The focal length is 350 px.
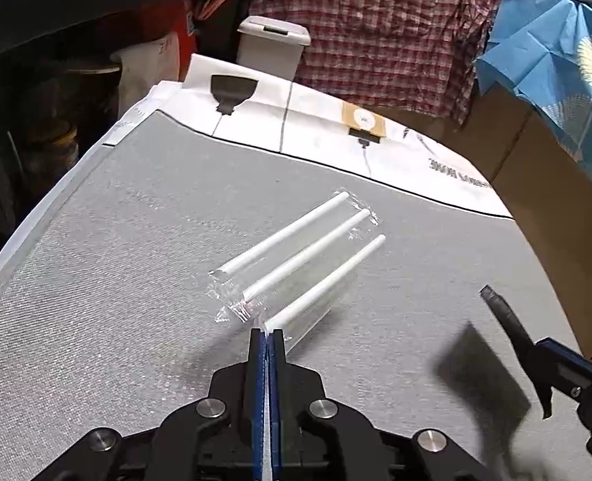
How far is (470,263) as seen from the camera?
29.1 cm

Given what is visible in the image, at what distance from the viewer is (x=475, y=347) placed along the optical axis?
0.717ft

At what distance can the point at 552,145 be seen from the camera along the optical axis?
0.66 m

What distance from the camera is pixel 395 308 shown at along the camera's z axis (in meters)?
0.23

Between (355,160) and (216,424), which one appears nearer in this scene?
(216,424)

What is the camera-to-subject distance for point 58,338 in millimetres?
132

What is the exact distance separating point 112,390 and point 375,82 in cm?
117.4

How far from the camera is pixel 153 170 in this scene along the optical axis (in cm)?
24.2

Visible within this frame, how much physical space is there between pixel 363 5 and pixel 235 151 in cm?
92.6

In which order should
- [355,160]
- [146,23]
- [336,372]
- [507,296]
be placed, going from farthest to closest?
[146,23] → [355,160] → [507,296] → [336,372]

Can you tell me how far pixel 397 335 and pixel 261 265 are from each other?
115 mm

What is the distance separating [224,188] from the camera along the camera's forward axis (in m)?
0.26

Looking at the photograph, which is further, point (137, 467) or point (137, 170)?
point (137, 170)

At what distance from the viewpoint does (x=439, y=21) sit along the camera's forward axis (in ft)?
2.98

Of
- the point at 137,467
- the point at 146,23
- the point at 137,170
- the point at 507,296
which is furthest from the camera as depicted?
the point at 146,23

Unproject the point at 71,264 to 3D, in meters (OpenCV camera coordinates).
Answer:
(-0.120, 0.012, 0.160)

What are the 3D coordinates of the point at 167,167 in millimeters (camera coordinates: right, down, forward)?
(-98, -57, 253)

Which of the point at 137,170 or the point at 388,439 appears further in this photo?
the point at 137,170

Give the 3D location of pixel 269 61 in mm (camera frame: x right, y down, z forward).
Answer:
(-62, -480, 848)

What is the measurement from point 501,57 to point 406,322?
0.87 metres

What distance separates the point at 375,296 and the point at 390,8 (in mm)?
1056

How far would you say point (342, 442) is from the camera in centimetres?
6.6

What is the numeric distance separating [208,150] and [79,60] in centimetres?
28.7
